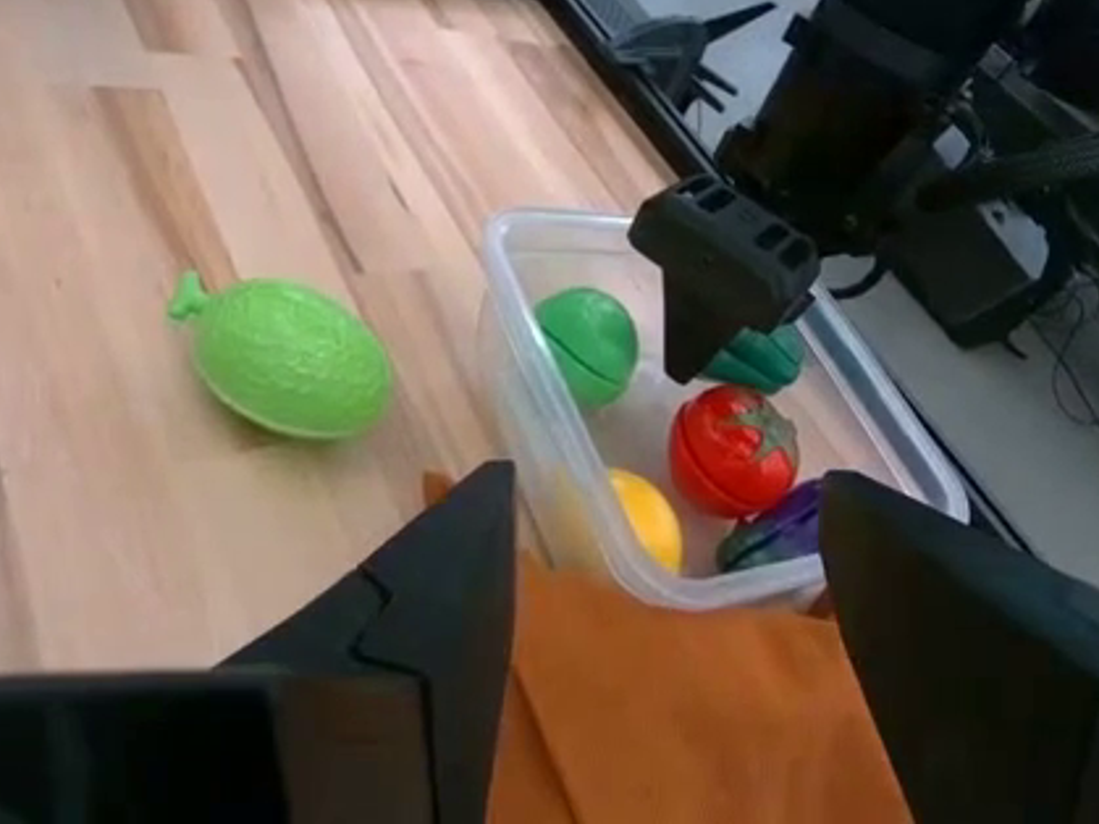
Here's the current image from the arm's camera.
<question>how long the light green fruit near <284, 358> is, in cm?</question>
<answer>About 8.3cm, I think.</answer>
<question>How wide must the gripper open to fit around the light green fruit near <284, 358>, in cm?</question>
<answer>About 5.1cm.</answer>
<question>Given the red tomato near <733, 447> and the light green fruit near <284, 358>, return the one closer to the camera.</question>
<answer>The light green fruit is nearer the lens.</answer>
